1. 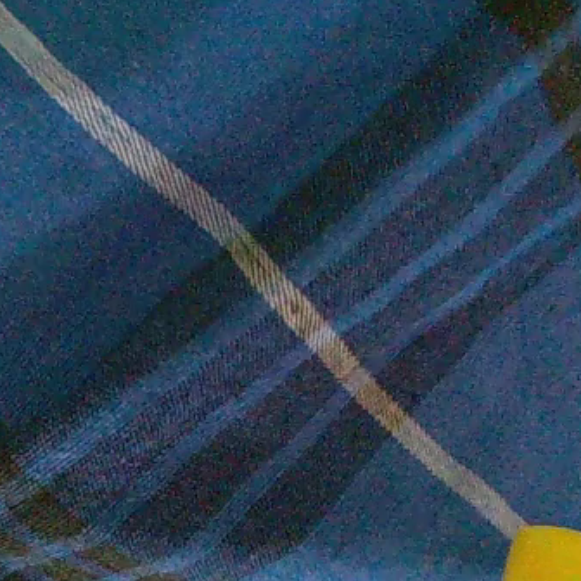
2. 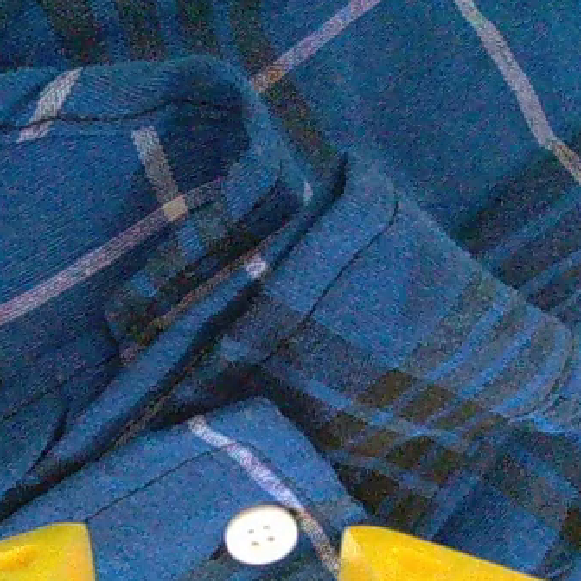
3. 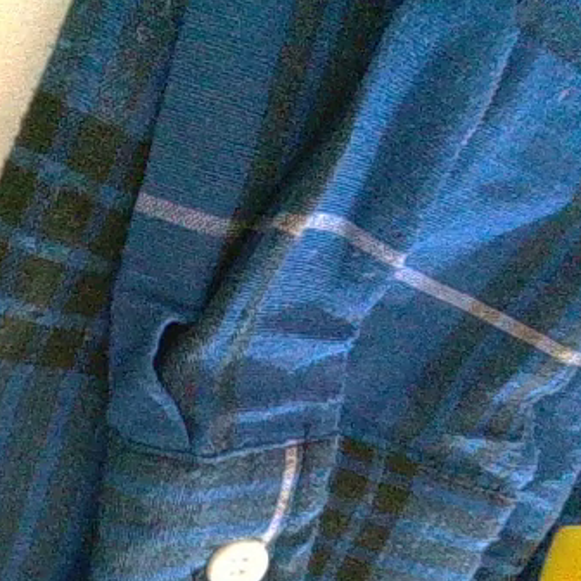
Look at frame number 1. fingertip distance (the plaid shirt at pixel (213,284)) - 39 millimetres.
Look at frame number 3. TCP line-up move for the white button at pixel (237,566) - Right by 4 millimetres; down by 28 millimetres.
